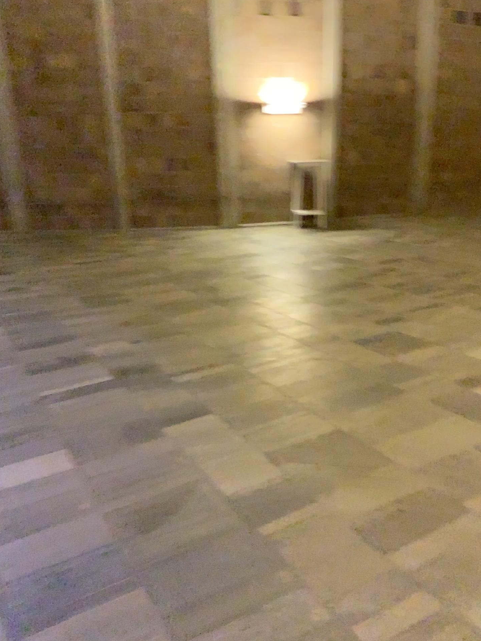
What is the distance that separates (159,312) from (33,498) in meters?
2.60

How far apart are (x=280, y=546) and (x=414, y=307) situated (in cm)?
307

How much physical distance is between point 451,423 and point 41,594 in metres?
1.97

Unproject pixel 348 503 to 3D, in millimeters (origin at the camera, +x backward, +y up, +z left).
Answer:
(-2109, -719, -423)

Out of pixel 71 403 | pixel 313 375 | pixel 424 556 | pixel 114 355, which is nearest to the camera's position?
pixel 424 556

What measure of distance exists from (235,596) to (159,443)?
1.03m

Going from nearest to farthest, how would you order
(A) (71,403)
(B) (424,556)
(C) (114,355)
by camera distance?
(B) (424,556) < (A) (71,403) < (C) (114,355)

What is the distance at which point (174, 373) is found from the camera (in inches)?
135

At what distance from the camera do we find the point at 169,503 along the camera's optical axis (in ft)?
7.09

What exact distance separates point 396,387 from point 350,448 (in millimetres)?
727

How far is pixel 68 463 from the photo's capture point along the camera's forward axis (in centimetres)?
246

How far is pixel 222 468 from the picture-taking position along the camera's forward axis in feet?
7.82

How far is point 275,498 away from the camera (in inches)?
85.1

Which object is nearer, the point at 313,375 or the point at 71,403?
the point at 71,403

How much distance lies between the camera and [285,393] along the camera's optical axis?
3.09 m

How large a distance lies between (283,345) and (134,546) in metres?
2.10

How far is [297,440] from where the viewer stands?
2.58m

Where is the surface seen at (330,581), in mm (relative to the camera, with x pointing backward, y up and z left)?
(-1735, -842, -291)

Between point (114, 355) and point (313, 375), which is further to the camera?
point (114, 355)

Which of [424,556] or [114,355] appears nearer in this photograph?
[424,556]

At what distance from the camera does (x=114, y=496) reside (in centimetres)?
222

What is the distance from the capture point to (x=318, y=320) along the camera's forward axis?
4.32 meters

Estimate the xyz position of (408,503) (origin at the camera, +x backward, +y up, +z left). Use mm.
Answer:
(-2090, -712, -653)
